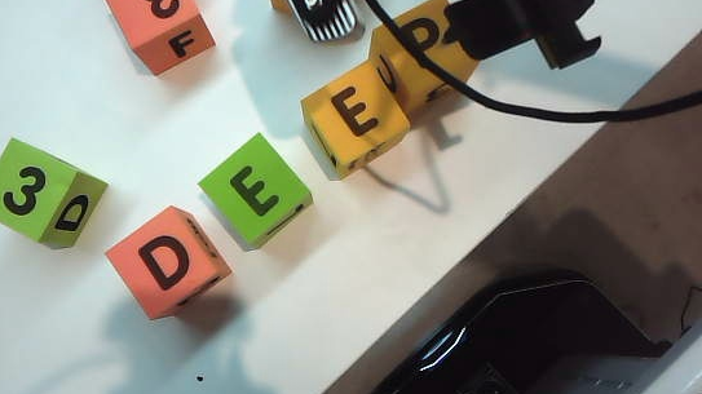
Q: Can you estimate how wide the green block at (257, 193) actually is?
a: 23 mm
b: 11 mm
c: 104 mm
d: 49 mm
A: d
